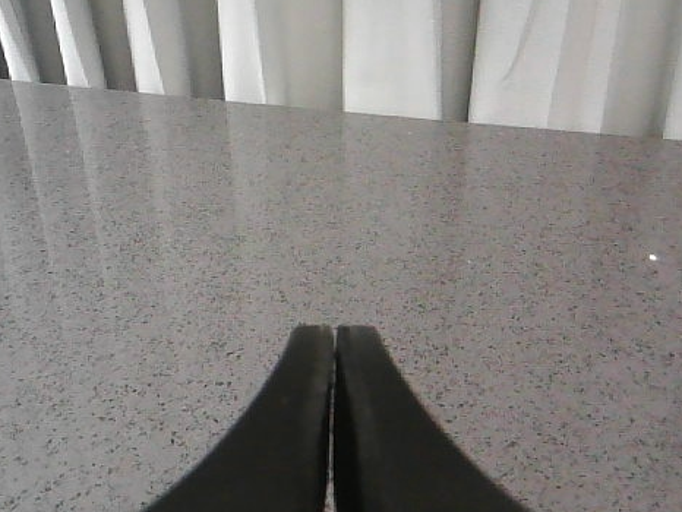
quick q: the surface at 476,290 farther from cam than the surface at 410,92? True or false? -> False.
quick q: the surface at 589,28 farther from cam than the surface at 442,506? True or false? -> True.
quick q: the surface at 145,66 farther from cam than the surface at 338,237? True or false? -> True.
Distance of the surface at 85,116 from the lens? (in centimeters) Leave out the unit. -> 75.5
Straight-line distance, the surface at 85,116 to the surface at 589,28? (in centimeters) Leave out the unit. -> 51.3
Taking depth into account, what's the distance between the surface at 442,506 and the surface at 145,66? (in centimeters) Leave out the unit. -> 79.3
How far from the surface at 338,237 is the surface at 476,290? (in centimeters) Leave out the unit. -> 11.7
